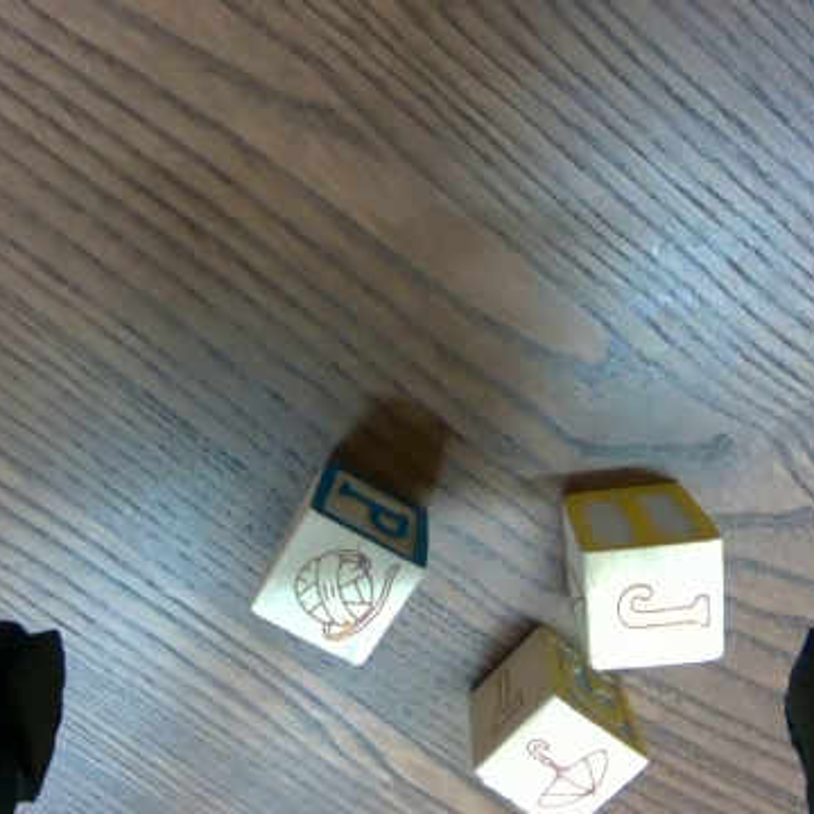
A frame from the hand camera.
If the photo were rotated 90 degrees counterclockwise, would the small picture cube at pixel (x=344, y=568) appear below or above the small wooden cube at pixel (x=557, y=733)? below
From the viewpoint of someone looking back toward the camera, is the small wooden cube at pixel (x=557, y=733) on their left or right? left
